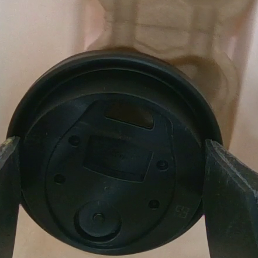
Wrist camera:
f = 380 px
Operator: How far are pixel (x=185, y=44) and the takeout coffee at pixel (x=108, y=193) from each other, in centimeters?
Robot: Around 10.6 cm.
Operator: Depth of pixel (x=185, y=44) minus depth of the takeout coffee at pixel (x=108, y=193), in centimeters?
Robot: Around 6.8 cm.
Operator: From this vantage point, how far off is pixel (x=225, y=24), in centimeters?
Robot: Around 21.5 cm.
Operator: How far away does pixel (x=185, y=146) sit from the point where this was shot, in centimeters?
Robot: Around 13.5 cm.
